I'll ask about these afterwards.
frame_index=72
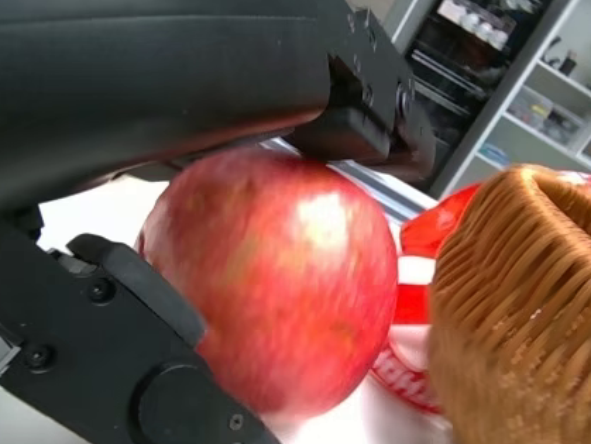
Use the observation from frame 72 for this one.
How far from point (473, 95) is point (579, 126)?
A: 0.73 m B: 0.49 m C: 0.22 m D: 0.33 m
A: 0.73 m
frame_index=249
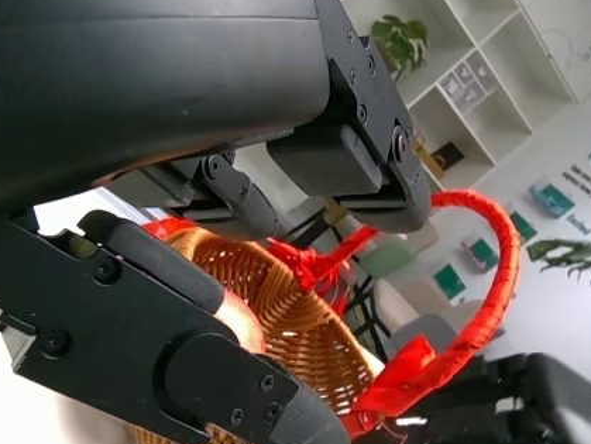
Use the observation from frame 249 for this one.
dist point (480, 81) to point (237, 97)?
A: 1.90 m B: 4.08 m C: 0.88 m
B: 4.08 m
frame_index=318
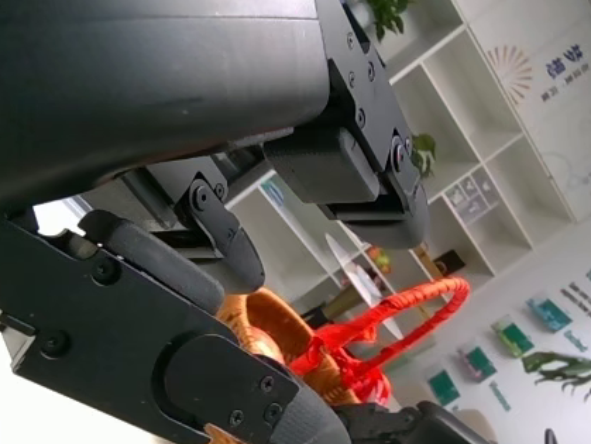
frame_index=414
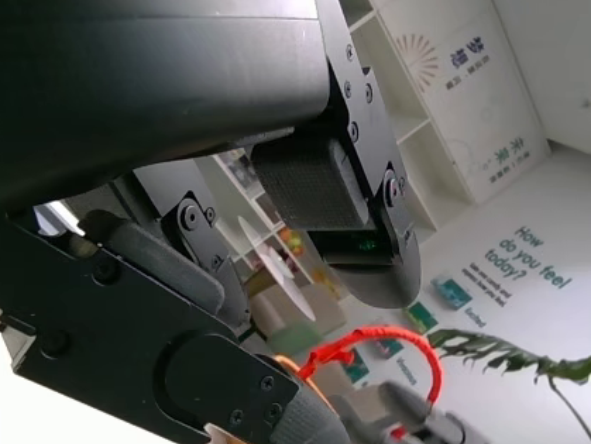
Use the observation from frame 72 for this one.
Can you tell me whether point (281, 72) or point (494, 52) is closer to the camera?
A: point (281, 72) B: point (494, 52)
A: point (281, 72)
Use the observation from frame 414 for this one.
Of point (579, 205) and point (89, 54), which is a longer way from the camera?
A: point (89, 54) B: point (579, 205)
B: point (579, 205)
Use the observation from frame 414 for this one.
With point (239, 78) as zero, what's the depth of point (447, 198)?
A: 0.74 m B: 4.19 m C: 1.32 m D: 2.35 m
B: 4.19 m
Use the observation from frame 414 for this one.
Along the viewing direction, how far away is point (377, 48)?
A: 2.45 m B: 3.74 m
B: 3.74 m
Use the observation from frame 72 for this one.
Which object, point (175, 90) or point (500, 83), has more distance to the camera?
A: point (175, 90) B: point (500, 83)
B: point (500, 83)
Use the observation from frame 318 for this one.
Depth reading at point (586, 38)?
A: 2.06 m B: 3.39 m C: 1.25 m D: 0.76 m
B: 3.39 m
